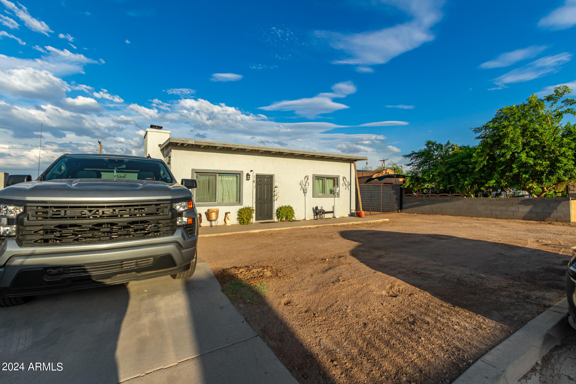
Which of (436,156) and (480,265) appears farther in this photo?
(436,156)

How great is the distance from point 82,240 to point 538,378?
3.93 meters

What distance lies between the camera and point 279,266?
4582mm

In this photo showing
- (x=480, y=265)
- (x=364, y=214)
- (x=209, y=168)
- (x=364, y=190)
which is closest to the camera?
(x=480, y=265)

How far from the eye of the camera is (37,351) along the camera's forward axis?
2.09 m

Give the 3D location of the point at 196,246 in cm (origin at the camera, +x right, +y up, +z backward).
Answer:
(-110, -65, -312)

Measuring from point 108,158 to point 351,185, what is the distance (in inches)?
430

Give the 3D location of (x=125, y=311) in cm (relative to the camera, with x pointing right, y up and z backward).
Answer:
(-171, -125, -274)

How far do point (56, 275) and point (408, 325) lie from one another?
3277 millimetres

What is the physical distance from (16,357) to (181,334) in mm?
1189

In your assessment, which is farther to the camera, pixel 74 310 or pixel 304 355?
pixel 74 310

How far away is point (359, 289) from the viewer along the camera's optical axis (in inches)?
137

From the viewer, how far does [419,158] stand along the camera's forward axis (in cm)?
1667

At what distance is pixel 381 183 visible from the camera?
28.7 metres

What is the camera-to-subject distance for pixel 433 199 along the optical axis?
15.1 meters

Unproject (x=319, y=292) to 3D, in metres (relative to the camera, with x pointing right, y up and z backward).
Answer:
(0.41, -1.30, -3.39)

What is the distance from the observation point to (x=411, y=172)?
55.5ft

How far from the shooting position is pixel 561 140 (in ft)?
37.5

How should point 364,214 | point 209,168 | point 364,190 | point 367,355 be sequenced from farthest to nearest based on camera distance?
point 364,190 → point 364,214 → point 209,168 → point 367,355

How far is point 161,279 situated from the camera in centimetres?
367

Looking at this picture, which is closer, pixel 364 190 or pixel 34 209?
pixel 34 209

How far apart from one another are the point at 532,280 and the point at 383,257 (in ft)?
7.12

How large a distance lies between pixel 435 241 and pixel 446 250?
1.05 metres
